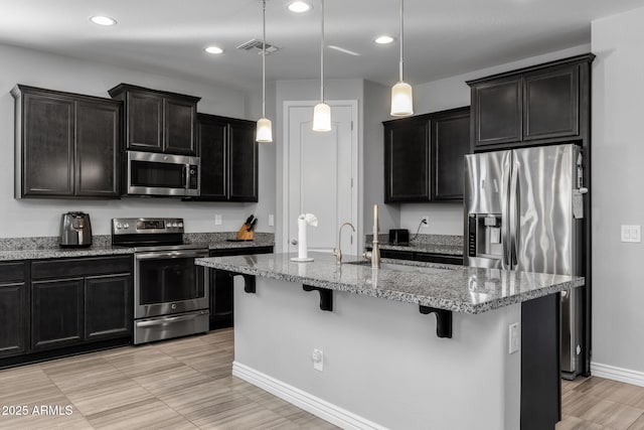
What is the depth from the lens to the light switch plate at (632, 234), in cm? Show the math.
Edges: (620, 233), (641, 233)
Physical size parallel to the image plane ≈ 14.8 cm
Size in the image = 641 − 620 = 21 px
Focal length ≈ 470 px
Distance = focal length × physical size / size in the image = 470 × 14.8 / 21 = 331.2 cm
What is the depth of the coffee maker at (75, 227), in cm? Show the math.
Edges: (75, 211), (75, 248)
Physical size parallel to the image plane ≈ 32.8 cm
Size in the image = 248 − 211 = 37 px
Distance = focal length × physical size / size in the image = 470 × 32.8 / 37 = 416.6 cm
